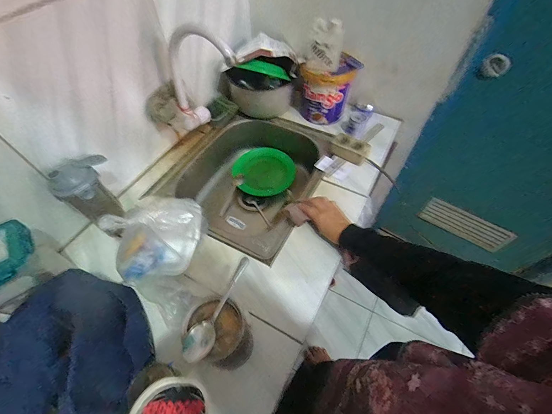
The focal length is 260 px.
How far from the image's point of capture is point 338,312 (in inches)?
50.48

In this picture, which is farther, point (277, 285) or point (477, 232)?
point (477, 232)

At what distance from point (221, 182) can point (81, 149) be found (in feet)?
1.367

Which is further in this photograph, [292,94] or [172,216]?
[292,94]

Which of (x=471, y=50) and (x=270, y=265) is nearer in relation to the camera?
(x=270, y=265)

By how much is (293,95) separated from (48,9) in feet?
1.974

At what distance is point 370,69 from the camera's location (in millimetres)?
879

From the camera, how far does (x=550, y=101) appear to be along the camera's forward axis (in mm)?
395

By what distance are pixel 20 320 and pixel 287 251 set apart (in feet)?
1.535

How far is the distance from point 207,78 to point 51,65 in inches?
17.37

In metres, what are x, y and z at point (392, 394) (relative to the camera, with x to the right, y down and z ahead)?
(0.121, 0.196, 0.274)

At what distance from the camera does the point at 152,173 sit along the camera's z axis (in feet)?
2.481

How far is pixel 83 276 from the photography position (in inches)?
17.35

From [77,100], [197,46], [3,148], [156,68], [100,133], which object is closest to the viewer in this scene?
[3,148]

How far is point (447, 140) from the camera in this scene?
2.868ft

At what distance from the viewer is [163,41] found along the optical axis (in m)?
0.648

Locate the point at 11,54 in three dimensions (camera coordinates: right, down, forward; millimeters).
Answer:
(-418, -240, 420)

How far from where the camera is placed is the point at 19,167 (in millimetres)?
491

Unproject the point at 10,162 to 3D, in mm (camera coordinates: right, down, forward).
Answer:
(-480, -81, 478)

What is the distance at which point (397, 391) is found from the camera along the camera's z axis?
26.9 centimetres

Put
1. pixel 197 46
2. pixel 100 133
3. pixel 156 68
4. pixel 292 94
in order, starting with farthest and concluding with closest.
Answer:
pixel 292 94 → pixel 197 46 → pixel 156 68 → pixel 100 133

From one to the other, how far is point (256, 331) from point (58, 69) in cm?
61.3

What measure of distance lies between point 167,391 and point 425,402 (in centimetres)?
22.6
